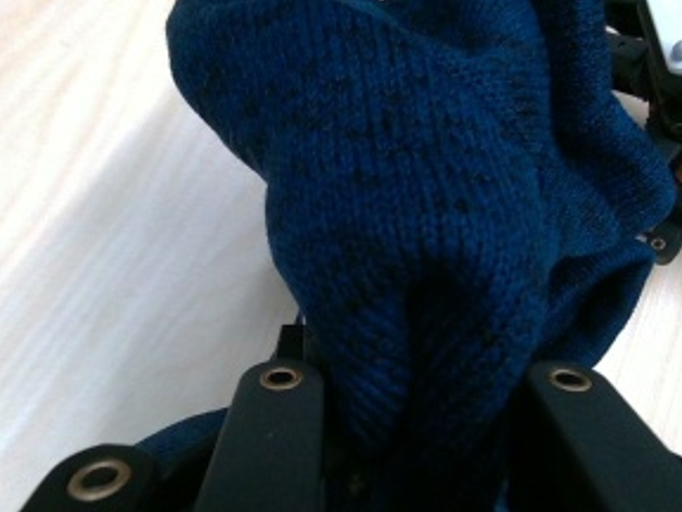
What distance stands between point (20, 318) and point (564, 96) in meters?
0.233

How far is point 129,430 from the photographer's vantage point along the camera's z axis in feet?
0.716

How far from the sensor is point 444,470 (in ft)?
0.249

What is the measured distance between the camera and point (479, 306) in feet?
0.234

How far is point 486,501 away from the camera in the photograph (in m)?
0.078

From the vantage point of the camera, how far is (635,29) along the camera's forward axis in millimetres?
242

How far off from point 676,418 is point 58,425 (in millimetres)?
291

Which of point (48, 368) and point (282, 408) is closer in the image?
point (282, 408)

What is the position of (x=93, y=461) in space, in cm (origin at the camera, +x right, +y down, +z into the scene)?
(-3.0, 2.5, 6.2)

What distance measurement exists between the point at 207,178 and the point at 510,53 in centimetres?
20.1

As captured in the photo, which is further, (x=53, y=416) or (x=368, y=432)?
(x=53, y=416)

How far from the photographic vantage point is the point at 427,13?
0.094 meters

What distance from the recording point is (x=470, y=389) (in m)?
0.072

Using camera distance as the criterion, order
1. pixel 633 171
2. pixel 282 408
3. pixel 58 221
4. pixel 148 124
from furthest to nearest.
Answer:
1. pixel 148 124
2. pixel 58 221
3. pixel 633 171
4. pixel 282 408

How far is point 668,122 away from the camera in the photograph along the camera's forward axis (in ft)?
0.714

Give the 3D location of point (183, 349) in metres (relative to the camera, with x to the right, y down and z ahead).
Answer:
(-0.071, 0.042, 0.232)

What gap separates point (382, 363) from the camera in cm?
7.4

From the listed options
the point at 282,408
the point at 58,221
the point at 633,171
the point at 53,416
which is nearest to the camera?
the point at 282,408

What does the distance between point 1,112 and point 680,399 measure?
0.372 meters

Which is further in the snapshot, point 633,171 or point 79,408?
point 79,408

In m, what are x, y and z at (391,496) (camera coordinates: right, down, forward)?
(0.008, 0.037, 0.079)

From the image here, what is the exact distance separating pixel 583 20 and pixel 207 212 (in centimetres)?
19.9
